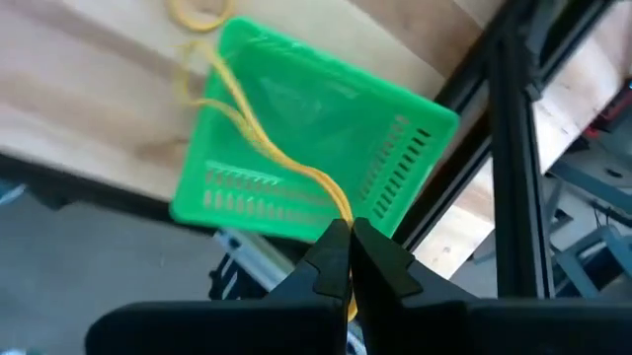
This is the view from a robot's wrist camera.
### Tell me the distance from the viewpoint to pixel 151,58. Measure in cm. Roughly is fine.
19 centimetres.

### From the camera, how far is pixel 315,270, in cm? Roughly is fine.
7 centimetres.

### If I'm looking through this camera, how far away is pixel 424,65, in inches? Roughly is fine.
10 inches.

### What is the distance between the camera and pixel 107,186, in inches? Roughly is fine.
9 inches.

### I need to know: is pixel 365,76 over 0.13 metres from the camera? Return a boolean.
True

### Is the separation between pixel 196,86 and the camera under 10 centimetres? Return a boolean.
False

